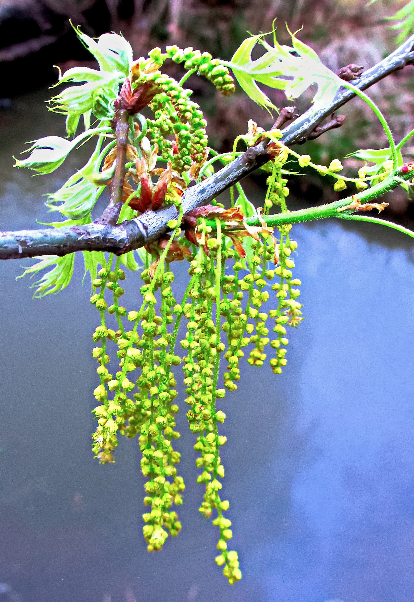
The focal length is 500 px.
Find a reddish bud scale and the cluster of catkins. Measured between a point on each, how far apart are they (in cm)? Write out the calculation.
Reddish bud scale: pixel (135, 96), depth ≈ 10.7 cm
Cluster of catkins: pixel (202, 365), depth ≈ 11.7 cm
Offset in the image plane ≈ 6.0 cm
Depth offset = 11.7 - 10.7 = 1.0 cm
Total distance = √(offset in the image plane² + depth offset²) = √(6.0² + 1.0²) = 6.1 cm
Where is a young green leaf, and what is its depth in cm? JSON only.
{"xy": [283, 70], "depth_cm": 10.9}
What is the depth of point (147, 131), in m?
0.120
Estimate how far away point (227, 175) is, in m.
0.116
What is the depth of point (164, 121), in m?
0.110
